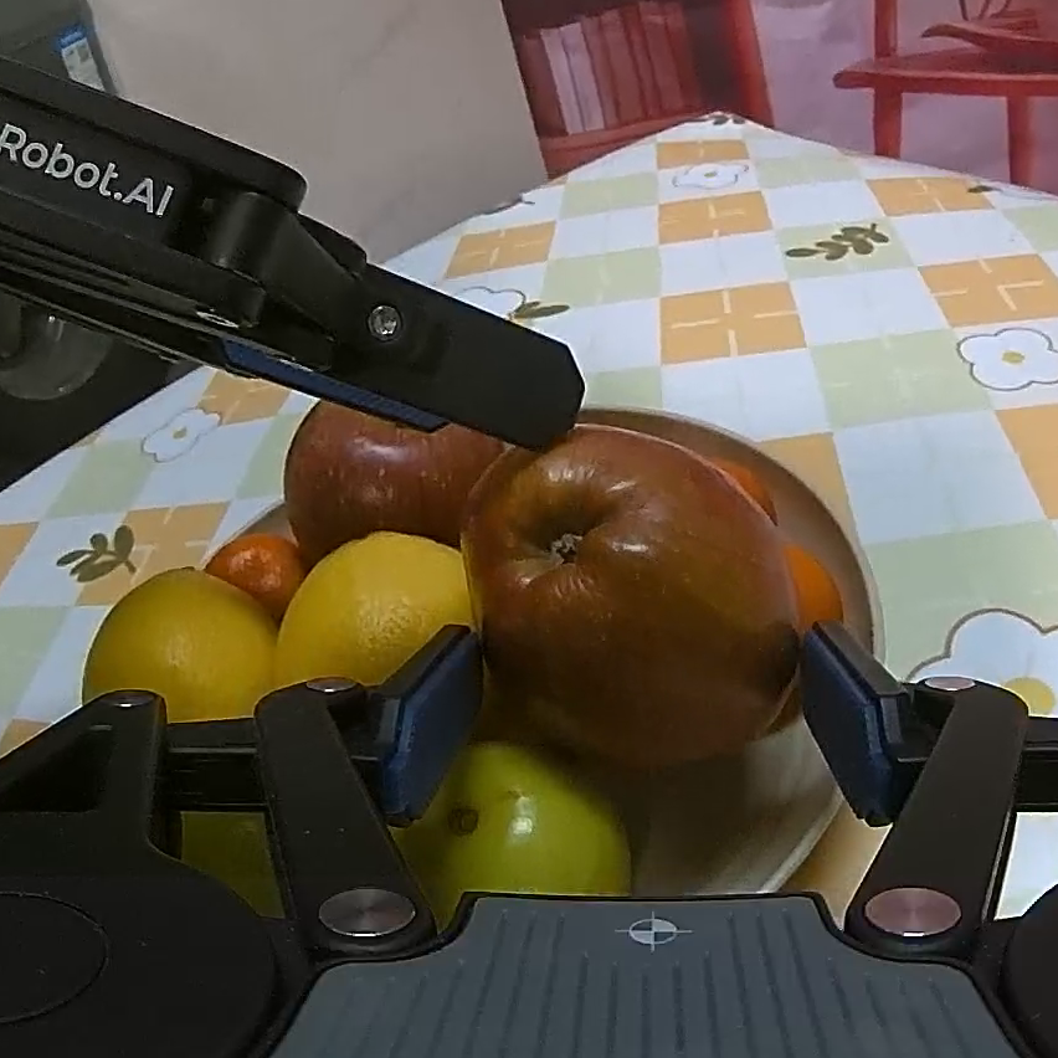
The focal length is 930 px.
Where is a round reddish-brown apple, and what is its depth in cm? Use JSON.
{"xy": [632, 595], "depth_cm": 12.4}
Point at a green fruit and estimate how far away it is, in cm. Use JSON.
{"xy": [514, 825], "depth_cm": 14.8}
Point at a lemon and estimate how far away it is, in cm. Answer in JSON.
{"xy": [376, 595], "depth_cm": 18.4}
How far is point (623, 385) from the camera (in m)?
0.34
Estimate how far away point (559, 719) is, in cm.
13.1
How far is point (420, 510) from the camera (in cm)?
23.0
